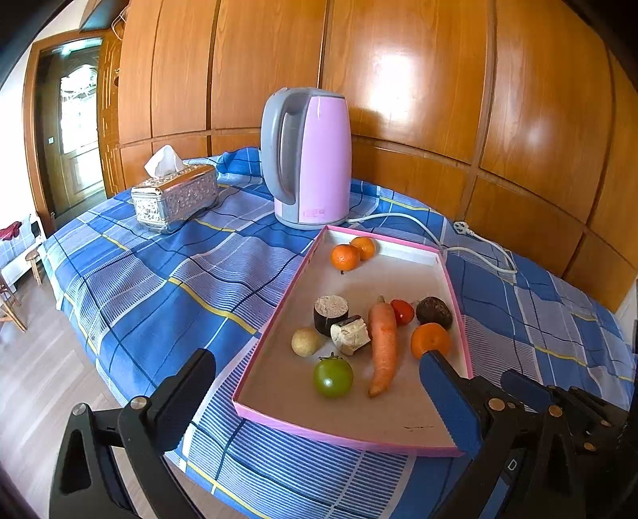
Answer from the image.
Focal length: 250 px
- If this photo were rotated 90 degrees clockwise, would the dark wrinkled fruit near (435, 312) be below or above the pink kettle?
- below
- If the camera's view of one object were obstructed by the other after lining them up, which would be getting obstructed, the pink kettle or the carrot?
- the pink kettle
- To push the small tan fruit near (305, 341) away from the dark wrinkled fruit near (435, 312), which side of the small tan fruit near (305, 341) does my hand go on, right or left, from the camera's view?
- right
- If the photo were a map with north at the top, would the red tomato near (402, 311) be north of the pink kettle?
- no
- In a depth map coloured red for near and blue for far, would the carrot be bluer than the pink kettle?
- no
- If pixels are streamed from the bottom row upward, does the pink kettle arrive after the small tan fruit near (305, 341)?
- yes
